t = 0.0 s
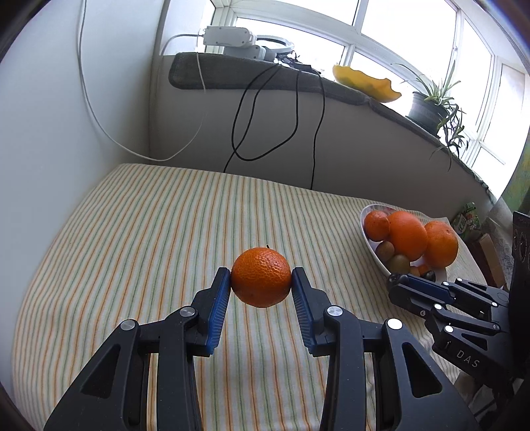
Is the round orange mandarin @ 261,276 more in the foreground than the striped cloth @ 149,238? yes
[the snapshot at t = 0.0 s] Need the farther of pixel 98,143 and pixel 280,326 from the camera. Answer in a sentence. Between pixel 280,326 and pixel 98,143, the one that lies farther from the camera is pixel 98,143.
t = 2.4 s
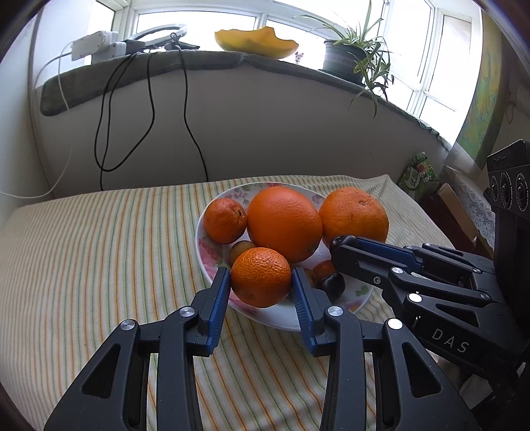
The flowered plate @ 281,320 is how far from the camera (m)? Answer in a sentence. From the viewpoint of this photo, the flowered plate @ 281,320 is 0.130 m away.
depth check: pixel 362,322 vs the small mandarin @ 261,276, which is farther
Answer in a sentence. In this photo, of pixel 362,322 and the small mandarin @ 261,276, the more distant one is the small mandarin @ 261,276.
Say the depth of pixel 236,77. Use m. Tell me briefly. The depth at pixel 236,77 is 0.311 m.
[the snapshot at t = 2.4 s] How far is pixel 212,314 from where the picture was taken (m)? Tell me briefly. The depth of pixel 212,314 is 0.079 m.
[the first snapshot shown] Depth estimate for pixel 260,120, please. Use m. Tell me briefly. The depth of pixel 260,120 is 0.388 m.
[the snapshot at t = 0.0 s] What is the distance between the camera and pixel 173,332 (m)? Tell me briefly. The z-distance from the camera to pixel 173,332 is 0.064 m.
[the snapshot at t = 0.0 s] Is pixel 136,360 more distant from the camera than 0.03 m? yes
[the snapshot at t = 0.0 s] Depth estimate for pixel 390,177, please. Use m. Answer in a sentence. Relative to the camera, pixel 390,177 sits at a depth of 0.494 m.
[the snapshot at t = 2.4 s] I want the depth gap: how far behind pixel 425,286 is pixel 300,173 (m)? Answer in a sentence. Relative to the camera, pixel 300,173 is deeper than pixel 425,286 by 0.457 m.
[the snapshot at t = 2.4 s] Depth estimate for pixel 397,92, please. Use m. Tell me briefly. The depth at pixel 397,92 is 1.231 m.
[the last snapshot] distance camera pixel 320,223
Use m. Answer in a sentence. Judging by eye, pixel 320,223 is 0.170 m from the camera.
